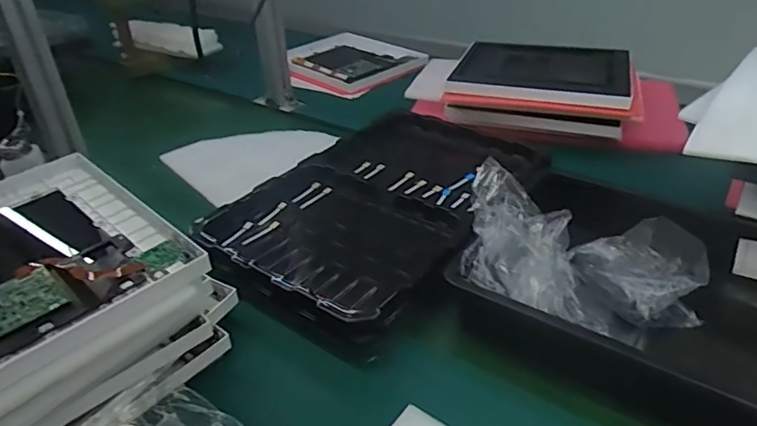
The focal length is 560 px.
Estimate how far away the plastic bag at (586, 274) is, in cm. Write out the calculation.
Opposite edges: (472, 200), (709, 282)
True size ≈ 28.0 cm
Apparent size = sqrt((709 - 472)^2 + (282 - 200)^2) = 251 px
Distance from the camera = focal length * true size / apparent size = 560 * 28.0 / 251 = 62.5 cm
